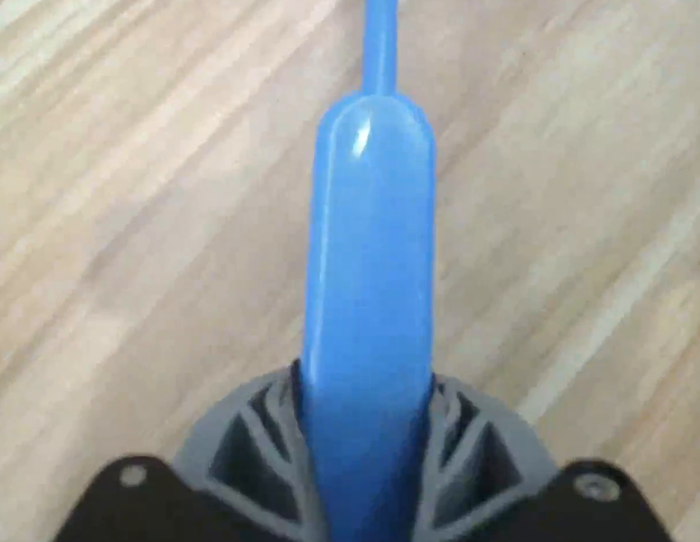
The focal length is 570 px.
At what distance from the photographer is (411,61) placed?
0.447ft

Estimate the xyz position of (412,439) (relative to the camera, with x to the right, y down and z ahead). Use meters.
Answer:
(0.012, 0.032, 0.109)

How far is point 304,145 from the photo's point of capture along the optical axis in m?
0.135

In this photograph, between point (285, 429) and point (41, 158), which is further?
point (41, 158)

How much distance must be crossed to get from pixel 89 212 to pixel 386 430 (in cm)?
8.5

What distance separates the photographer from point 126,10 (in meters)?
0.129

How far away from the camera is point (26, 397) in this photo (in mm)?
132

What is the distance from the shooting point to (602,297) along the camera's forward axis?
14.4cm

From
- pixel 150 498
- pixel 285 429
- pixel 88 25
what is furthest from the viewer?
pixel 88 25

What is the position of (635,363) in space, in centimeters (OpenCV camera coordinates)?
(7.5, 2.5, 14.6)

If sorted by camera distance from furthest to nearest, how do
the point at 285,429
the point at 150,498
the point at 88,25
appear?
the point at 88,25
the point at 285,429
the point at 150,498

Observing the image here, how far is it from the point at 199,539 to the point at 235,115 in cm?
9.5

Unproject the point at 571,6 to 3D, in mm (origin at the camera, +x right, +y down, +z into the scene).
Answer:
(59, -70, 139)

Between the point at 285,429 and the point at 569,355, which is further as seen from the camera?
the point at 569,355

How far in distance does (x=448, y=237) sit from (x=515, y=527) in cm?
7.9

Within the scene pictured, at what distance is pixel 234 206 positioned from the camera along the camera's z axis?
0.134m

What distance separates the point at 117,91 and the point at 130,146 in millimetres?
14

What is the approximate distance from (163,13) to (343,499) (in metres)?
0.117

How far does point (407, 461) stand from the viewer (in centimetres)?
10.9

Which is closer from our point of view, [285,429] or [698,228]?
[285,429]

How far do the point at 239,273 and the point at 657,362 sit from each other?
112 millimetres

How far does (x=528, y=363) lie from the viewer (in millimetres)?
143

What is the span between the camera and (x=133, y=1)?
0.129 meters
